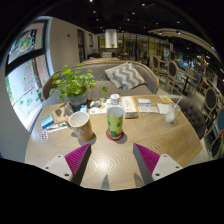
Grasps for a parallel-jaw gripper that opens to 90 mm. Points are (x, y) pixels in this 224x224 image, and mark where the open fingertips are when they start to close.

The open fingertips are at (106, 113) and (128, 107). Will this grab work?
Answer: No

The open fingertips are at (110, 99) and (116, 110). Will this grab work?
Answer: Yes

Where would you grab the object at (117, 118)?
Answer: [[103, 104], [126, 105]]

